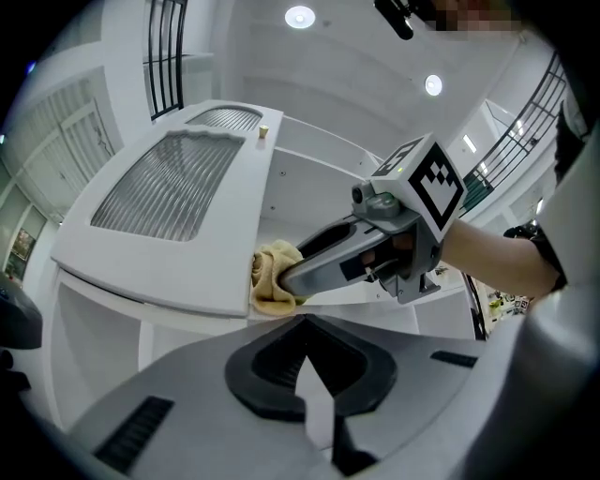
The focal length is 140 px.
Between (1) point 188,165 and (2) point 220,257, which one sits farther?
(1) point 188,165

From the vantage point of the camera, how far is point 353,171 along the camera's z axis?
2.038 ft

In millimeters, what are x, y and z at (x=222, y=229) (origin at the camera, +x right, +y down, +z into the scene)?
(-80, -13, 131)

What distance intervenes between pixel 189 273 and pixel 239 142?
260 mm

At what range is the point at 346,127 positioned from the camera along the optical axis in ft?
8.54

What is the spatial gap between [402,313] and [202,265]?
27.29 inches

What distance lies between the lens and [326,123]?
2.56m

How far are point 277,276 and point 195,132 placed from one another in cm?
32.6

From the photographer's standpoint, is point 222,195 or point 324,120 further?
point 324,120

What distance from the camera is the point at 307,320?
9.6 cm

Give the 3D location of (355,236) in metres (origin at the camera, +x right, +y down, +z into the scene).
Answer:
(0.045, -0.004, 0.113)

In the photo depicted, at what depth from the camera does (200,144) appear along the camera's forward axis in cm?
19.8

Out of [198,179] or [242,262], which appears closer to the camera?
[242,262]

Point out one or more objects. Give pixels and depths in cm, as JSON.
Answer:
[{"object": "cloth", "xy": [273, 278], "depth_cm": 11.9}]

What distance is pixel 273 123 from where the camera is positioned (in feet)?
1.06

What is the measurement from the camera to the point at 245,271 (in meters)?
0.12

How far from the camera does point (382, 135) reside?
2.62 m

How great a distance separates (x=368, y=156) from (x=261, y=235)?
557 millimetres
